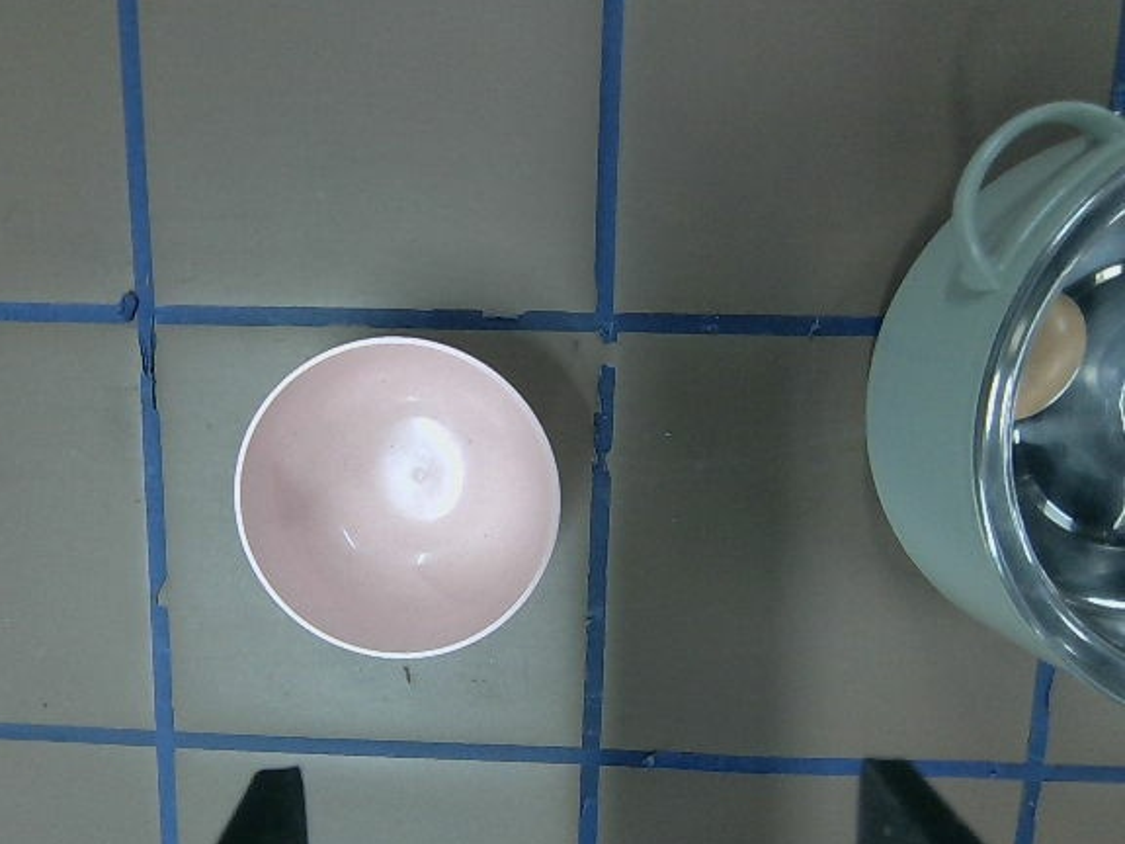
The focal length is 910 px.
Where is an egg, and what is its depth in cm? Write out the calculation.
Location: (1057, 352)
Endpoints: (1034, 413), (1075, 301)
Apparent size = sqrt((1075 - 1034)^2 + (413 - 301)^2) = 119 px
Physical size: about 5.0 cm
Distance = focal length * physical size / apparent size = 910 * 5.0 / 119 = 38.2 cm
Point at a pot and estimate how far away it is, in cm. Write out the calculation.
Location: (1000, 501)
Endpoints: (996, 131), (996, 630)
Apparent size = 630 - 131 = 499 px
Physical size: about 20.0 cm
Distance = focal length * physical size / apparent size = 910 * 20.0 / 499 = 36.5 cm
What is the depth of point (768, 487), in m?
0.47
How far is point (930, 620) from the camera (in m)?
0.48
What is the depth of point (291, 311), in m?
0.47
